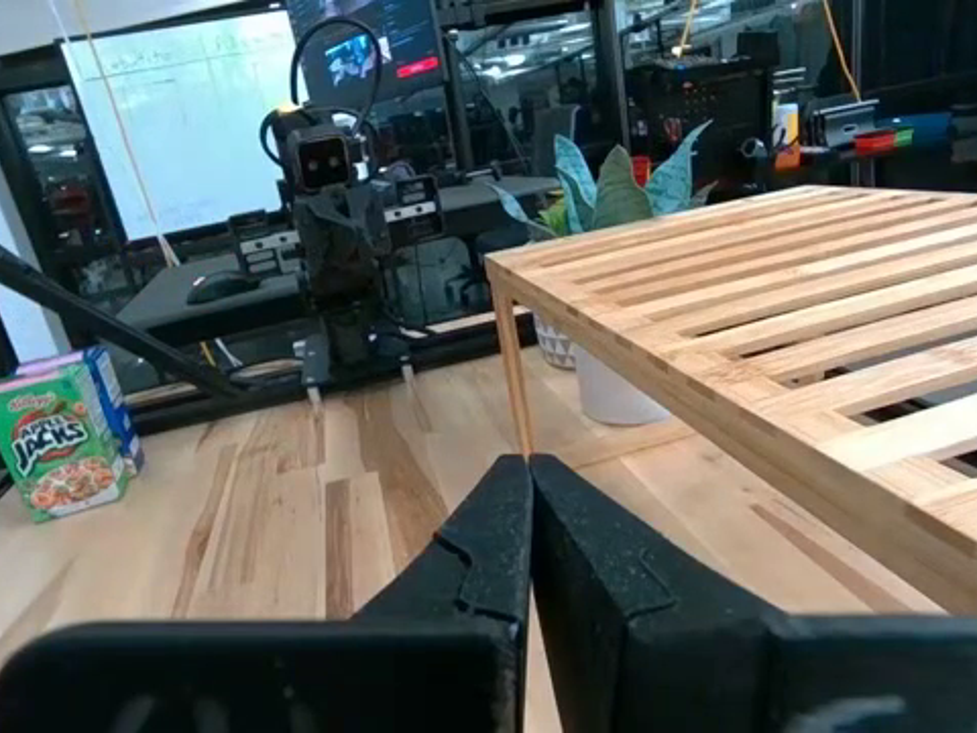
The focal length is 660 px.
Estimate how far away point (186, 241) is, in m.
3.479
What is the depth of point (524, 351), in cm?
78.4
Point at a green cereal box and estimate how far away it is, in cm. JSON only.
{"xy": [58, 444], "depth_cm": 57.0}
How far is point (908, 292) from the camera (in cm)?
23.9
